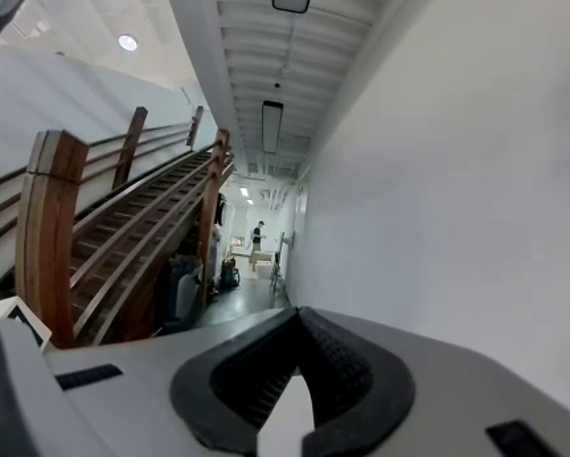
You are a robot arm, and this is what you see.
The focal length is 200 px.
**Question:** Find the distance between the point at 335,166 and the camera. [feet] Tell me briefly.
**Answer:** About 5.2 feet.

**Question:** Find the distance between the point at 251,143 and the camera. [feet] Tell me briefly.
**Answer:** About 9.9 feet.

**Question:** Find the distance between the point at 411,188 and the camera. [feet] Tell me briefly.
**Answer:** About 2.3 feet.

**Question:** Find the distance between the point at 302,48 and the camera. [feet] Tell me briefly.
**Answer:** About 3.8 feet.

